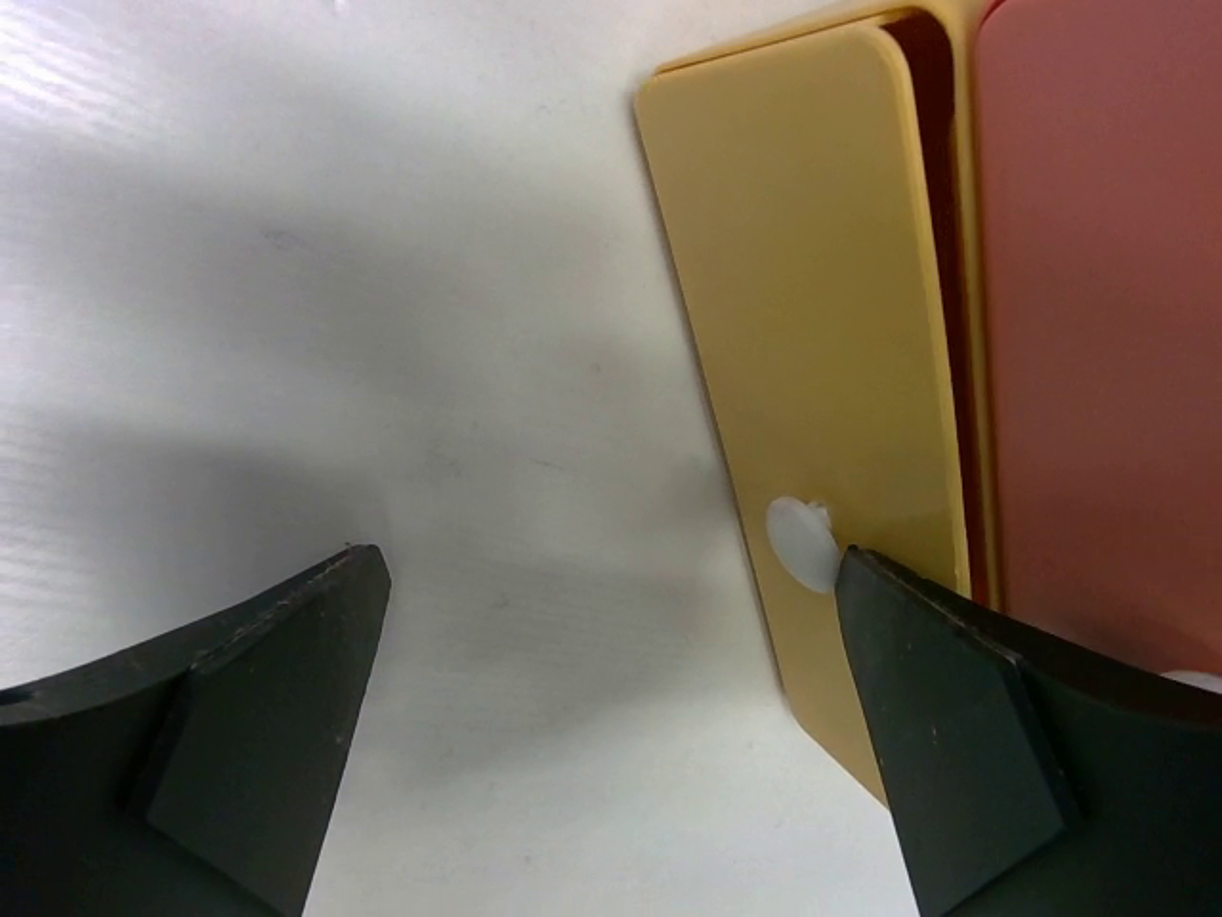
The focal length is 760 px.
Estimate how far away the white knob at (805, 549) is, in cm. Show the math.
Actual size ≈ 2.1 cm
Endpoints: (790, 497), (818, 590)
Apparent size = √((818 - 790)² + (590 - 497)²) = 97 px
Distance = focal length · actual size / apparent size = 760 · 2.1 / 97 = 16.5 cm
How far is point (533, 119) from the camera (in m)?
0.139
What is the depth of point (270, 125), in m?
0.119
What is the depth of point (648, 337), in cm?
16.5
